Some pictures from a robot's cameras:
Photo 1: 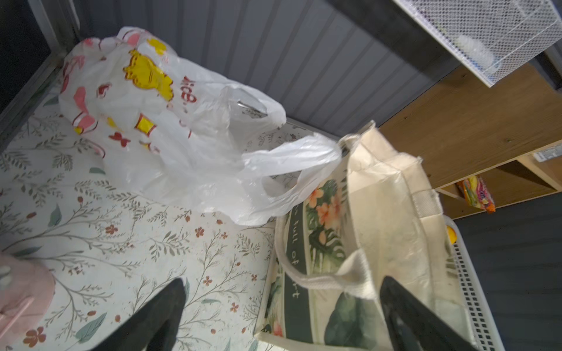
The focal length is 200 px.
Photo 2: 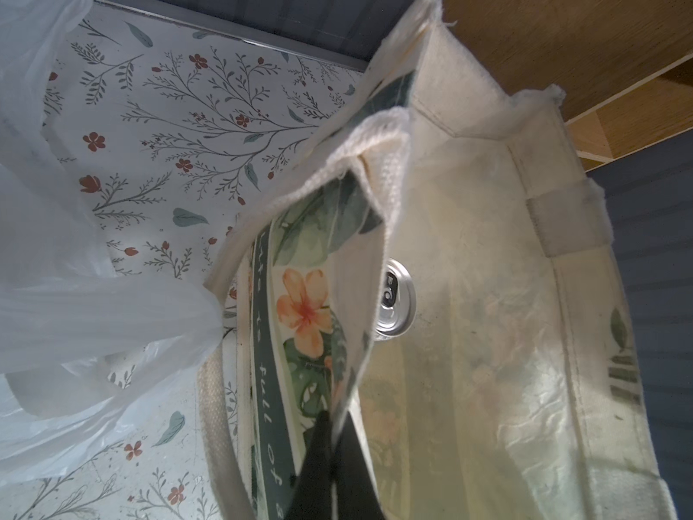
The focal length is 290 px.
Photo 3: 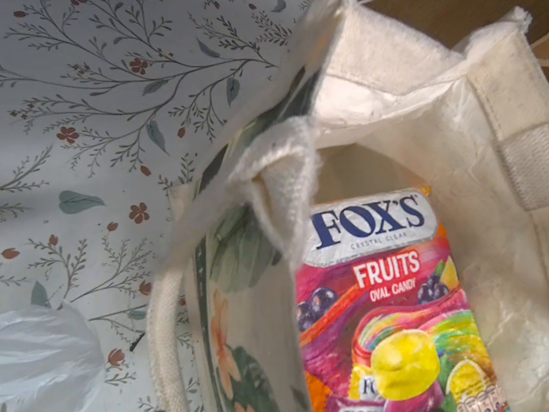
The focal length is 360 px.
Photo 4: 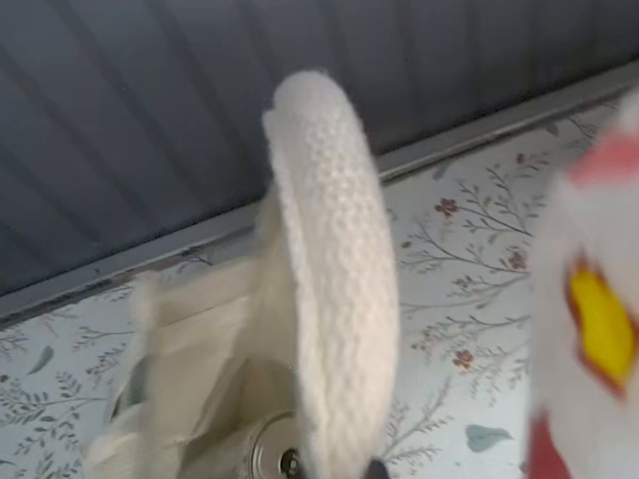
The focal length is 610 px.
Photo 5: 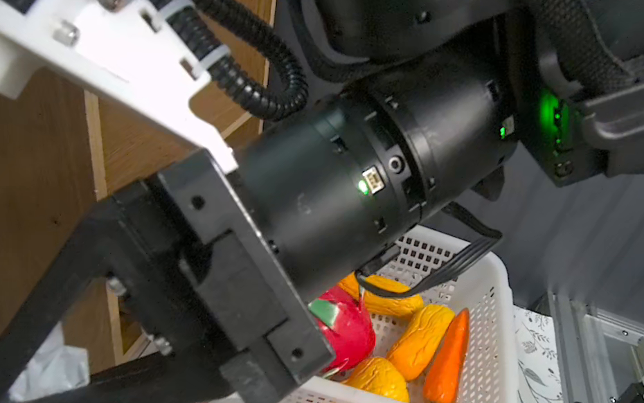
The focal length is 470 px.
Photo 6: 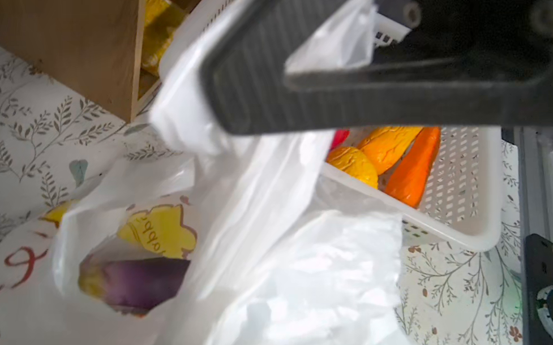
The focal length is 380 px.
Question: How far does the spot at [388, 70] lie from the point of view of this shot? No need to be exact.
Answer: Around 8 centimetres.

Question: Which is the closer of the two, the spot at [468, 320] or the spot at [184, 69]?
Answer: The spot at [184, 69].

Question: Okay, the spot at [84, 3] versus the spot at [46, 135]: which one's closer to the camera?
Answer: The spot at [84, 3].

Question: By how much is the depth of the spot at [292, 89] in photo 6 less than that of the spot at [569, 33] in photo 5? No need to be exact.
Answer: 7 centimetres.

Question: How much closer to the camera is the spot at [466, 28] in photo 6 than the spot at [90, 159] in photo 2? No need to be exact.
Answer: 16 centimetres.

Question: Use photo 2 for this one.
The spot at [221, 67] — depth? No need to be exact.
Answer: Around 34 centimetres.

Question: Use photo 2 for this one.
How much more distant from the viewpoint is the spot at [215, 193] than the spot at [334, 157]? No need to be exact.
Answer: Around 22 centimetres.

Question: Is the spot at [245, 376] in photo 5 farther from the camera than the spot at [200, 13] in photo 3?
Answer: No.

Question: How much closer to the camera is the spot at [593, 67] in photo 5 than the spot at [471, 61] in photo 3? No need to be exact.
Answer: 3 centimetres.

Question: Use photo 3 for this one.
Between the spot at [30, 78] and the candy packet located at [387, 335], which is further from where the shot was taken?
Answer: The spot at [30, 78].

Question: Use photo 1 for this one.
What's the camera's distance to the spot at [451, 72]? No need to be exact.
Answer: Around 52 centimetres.

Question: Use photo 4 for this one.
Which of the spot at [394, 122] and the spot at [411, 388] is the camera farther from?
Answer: The spot at [394, 122].

